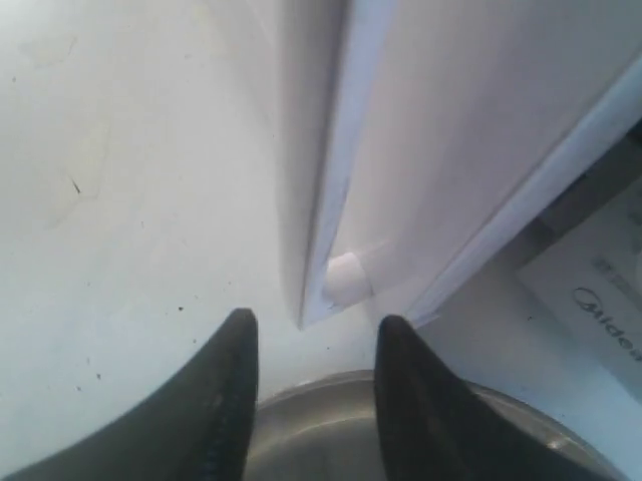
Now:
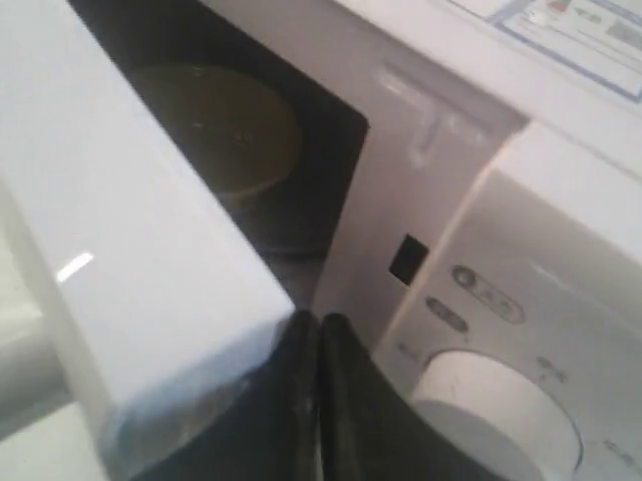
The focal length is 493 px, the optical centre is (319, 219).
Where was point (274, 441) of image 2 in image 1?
on the gripper
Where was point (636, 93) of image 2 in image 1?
out of view
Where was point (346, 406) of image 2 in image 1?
on the gripper
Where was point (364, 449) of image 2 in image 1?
on the gripper
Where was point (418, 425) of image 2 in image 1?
on the gripper
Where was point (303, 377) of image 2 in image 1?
on the gripper
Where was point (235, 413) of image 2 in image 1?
on the gripper
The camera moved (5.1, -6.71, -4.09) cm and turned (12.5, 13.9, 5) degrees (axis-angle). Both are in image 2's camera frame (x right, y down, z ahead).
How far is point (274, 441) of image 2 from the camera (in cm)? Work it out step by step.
Match in image 1: it moves with the camera, so can't triangulate
Depth by eye: about 6.7 cm
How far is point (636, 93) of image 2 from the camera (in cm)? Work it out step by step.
Match in image 1: out of view, so can't triangulate
Depth by eye: about 14.6 cm
